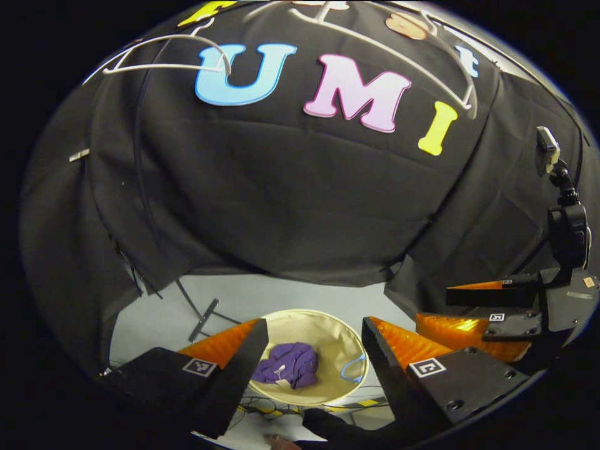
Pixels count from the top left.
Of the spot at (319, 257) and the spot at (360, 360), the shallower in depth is the spot at (360, 360).
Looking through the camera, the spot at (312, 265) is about 0.96m away.
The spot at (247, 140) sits 0.58m from the camera.
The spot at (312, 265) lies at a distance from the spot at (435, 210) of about 0.71m.
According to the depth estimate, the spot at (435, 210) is 0.84m from the camera.
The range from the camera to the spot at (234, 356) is 0.08m.
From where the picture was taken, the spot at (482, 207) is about 0.67m away.
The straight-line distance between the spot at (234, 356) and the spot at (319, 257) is 0.86m.
